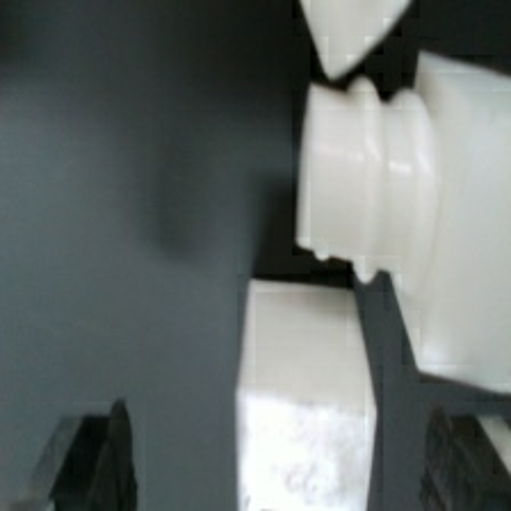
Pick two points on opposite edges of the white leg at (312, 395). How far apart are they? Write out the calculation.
True size: about 3.0 cm
Edges: (238, 395), (372, 395)
Size in the image = 372 - 238 = 134 px
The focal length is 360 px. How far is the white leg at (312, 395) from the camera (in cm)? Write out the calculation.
Depth = focal length * true size / size in the image = 360 * 3.0 / 134 = 8.1 cm
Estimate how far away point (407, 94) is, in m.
0.075
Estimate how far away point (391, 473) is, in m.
0.121
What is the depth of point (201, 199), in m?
0.101
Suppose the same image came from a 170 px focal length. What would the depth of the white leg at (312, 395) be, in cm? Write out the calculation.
Depth = focal length * true size / size in the image = 170 * 3.0 / 134 = 3.8 cm
